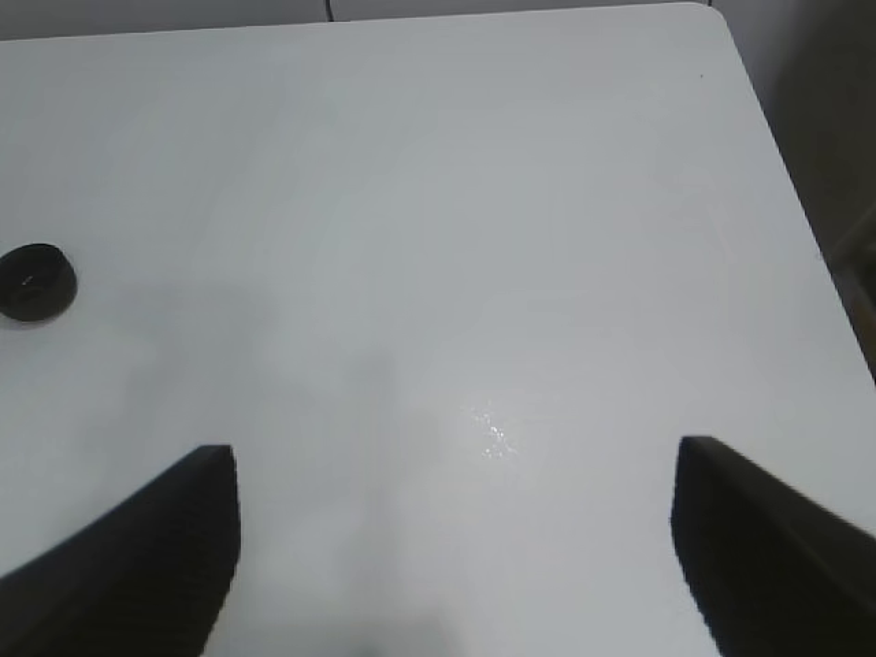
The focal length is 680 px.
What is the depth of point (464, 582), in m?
0.336
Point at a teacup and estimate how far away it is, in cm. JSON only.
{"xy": [34, 282], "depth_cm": 42.3}
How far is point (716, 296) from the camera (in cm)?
43.0
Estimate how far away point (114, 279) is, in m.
0.443
